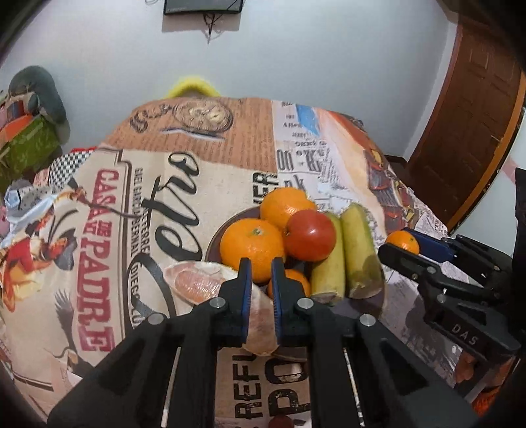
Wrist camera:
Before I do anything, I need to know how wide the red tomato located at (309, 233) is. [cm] 4.4 cm
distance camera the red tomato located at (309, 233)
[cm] 15.9 cm
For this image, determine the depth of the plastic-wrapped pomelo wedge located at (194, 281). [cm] 14.2 cm
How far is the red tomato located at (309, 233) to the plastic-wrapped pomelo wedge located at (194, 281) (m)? 0.098 m
